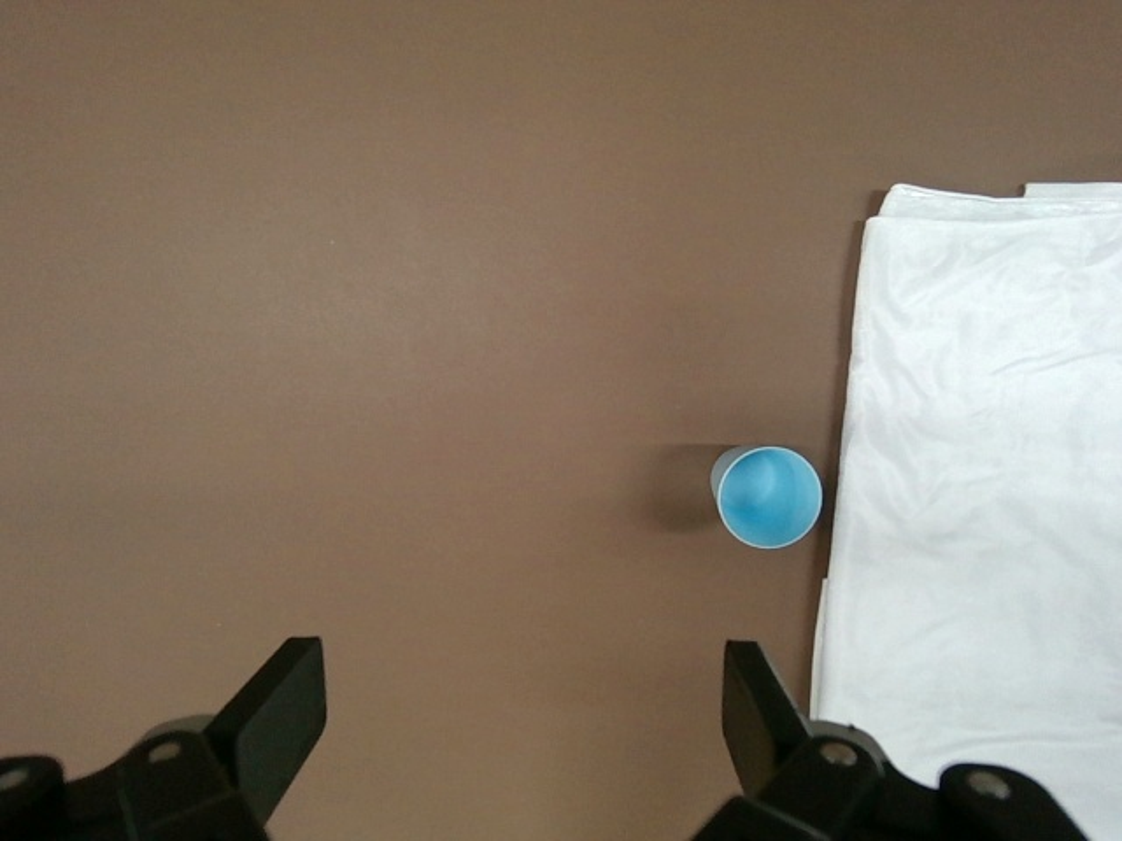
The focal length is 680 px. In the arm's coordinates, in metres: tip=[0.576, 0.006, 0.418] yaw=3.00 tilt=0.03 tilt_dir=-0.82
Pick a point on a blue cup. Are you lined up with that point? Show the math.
Blue cup: pixel (765, 486)
Going straight down, the gripper lands at: (568, 467)
Offset right in the image ≈ 0.166 m
Offset up in the image ≈ -0.019 m
Image right, in the arm's axes = (cos(yaw), sin(yaw)) = (cos(3.00), sin(3.00)) = (-0.990, 0.141)
Image up, in the arm's axes = (-sin(yaw), cos(yaw)) = (-0.141, -0.990)
Move = offset right × image right + offset up × image up = 0.166 × (-0.990, 0.141) + (-0.019) × (-0.141, -0.990) = (-0.162, 0.042) m
New position = tip + move = (0.576, 0.006) + (-0.162, 0.042) = (0.414, 0.048) m
Distance to move = √((-0.162)² + 0.042²) = 0.167 m
Lined up (within 0.02 m)? 0.167 ≥ 0.02, so no
